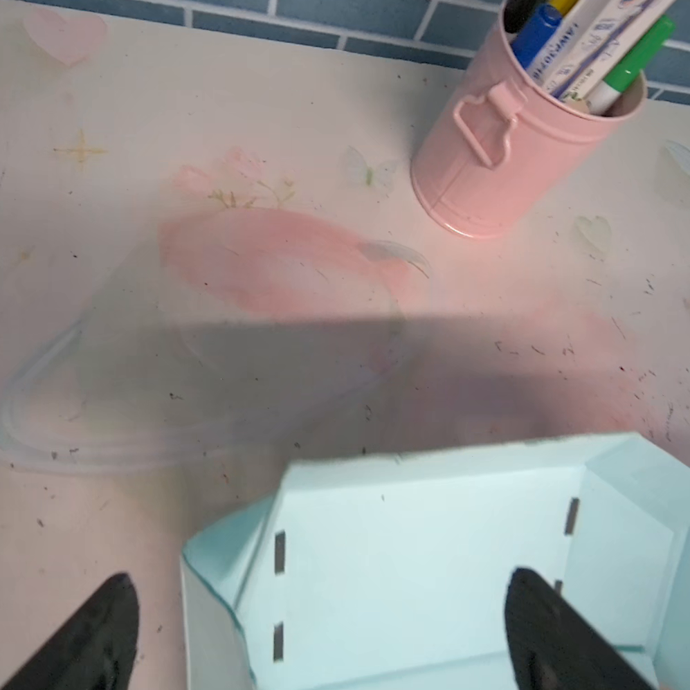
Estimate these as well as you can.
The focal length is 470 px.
Distance from the fingertips to the pink cup: 26.0 centimeters.
